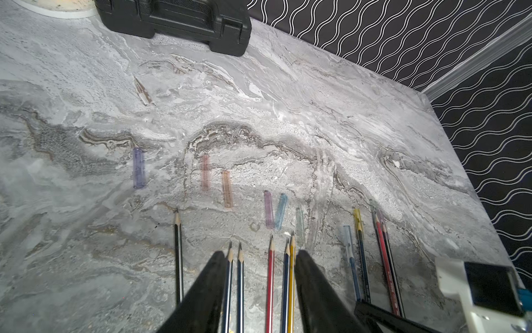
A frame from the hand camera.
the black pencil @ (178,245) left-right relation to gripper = left
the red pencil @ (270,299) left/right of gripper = right
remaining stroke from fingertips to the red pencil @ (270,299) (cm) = 6
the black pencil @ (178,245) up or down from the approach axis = down
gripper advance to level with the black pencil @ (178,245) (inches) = 3
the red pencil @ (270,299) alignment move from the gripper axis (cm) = 1 to the right, 14 down
